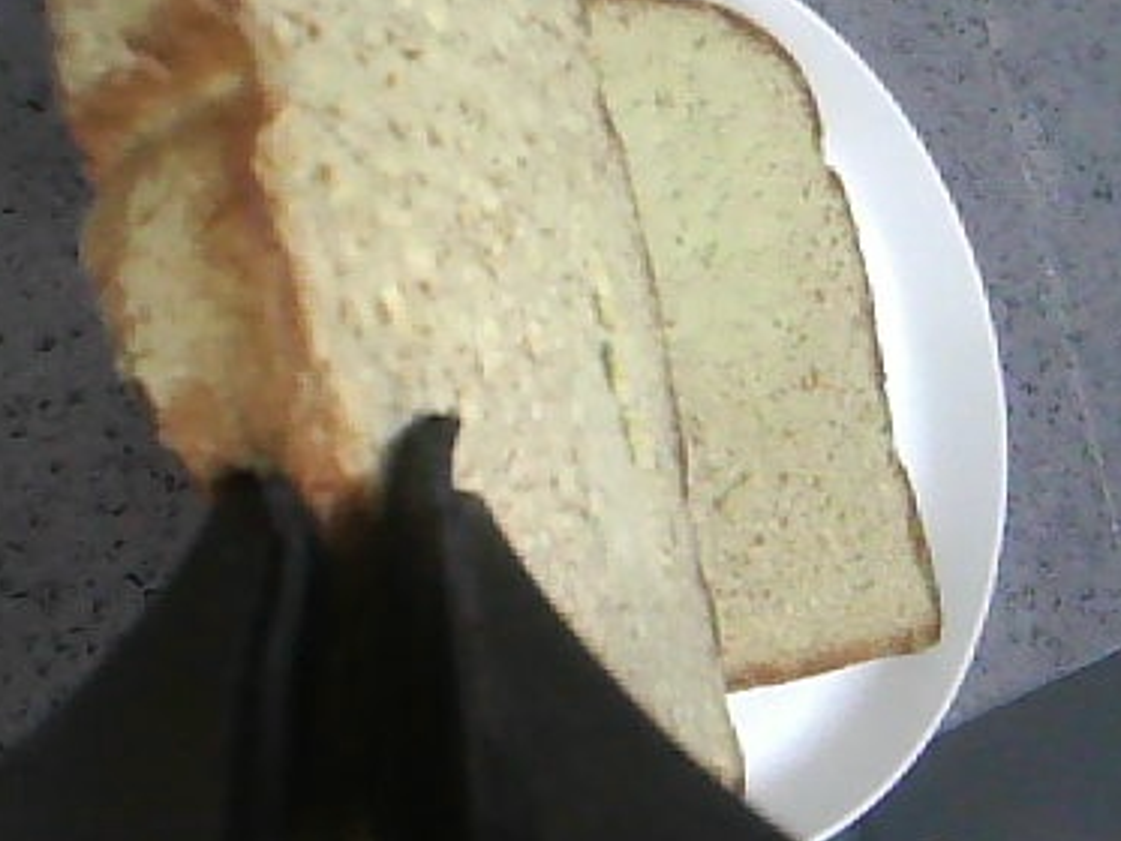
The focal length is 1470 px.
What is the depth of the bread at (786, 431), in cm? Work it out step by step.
Actual size ≈ 14.0 cm
Opposite edges: (692, 2), (838, 665)
Apparent size = √((838 − 692)² + (665 − 2)²) = 679 px
Depth = focal length × actual size / apparent size = 1470 × 14.0 / 679 = 30.3 cm
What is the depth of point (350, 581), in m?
0.11
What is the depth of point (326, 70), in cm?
12.7
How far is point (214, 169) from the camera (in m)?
0.12
